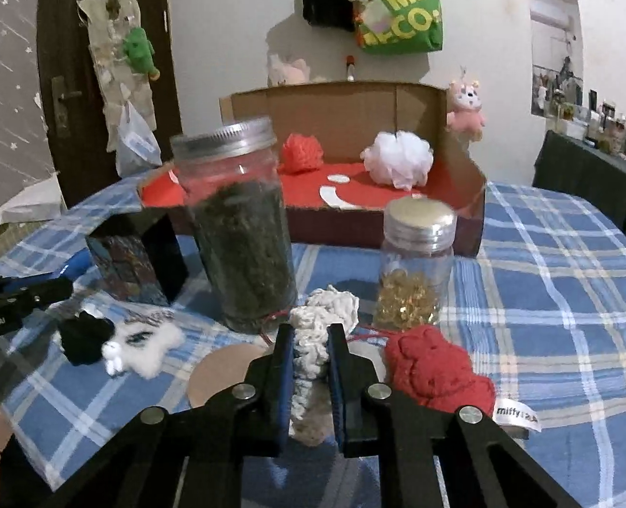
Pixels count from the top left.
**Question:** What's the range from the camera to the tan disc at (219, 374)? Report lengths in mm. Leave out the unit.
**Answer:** 152

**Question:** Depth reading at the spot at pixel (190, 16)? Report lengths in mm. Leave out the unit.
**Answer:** 1070

